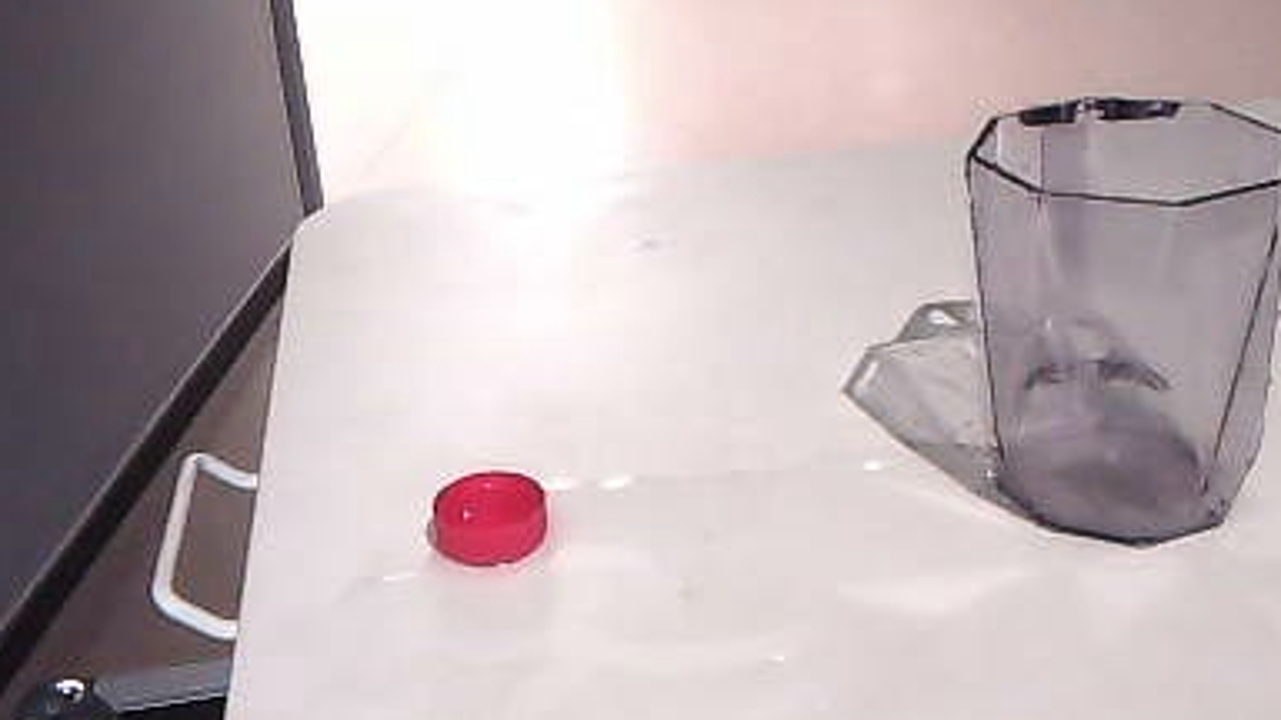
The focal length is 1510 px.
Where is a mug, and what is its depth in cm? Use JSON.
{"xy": [1122, 318], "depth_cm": 38.7}
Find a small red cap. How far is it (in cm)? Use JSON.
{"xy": [495, 521], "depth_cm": 44.1}
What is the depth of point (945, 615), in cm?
39.8
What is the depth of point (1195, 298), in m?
0.381
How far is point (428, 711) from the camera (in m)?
0.383
